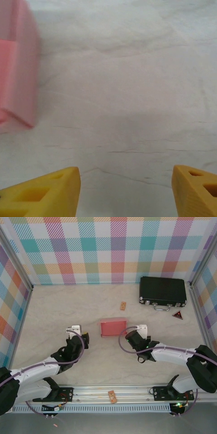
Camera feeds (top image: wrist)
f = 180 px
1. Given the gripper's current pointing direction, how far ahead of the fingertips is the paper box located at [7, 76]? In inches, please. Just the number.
2.0
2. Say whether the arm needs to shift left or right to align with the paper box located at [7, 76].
left
